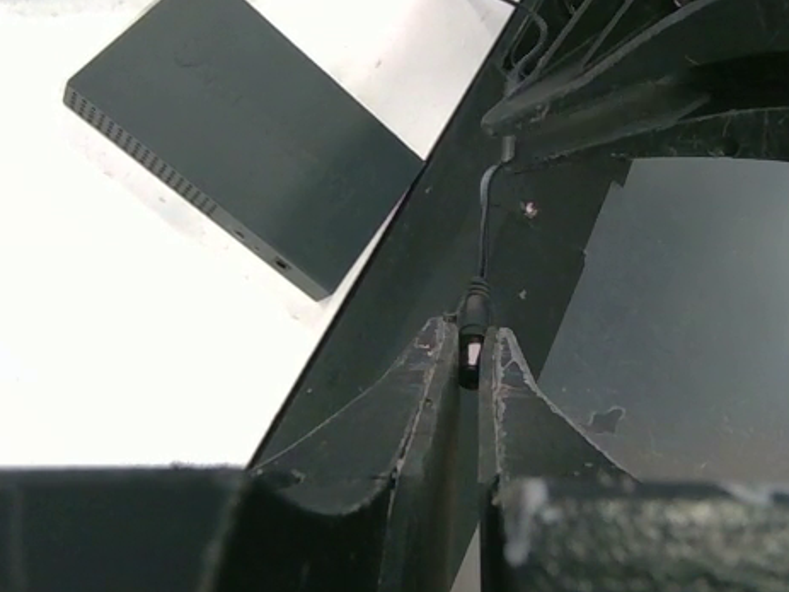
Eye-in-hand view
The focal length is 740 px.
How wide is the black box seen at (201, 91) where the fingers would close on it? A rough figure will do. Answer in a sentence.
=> A grasp on the black box seen at (201, 91) requires a jaw opening of about 10 centimeters.
